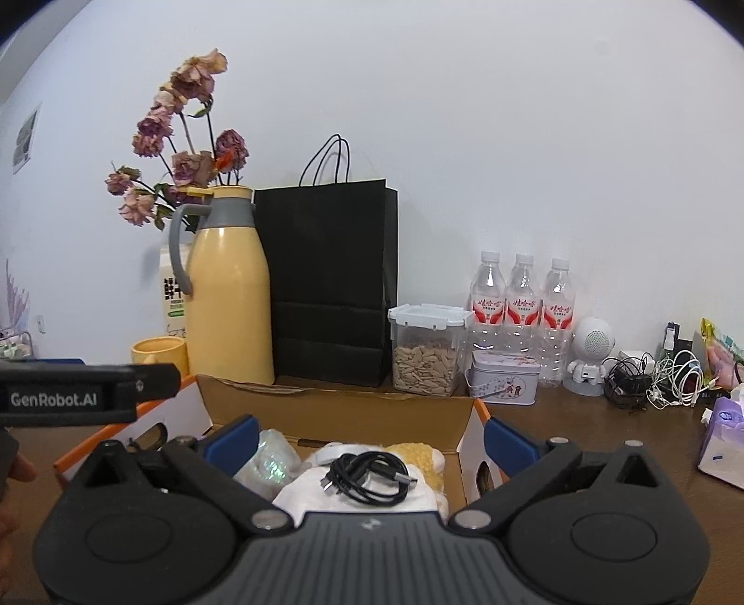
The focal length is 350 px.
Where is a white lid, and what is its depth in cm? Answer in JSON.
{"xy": [417, 316], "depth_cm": 49.4}
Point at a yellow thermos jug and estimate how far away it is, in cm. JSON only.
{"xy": [223, 282], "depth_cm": 44.2}
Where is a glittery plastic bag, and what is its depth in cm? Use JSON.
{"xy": [275, 465], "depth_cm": 22.8}
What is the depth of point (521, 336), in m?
0.54
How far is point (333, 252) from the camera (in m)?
0.54
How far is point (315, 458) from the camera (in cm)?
26.6
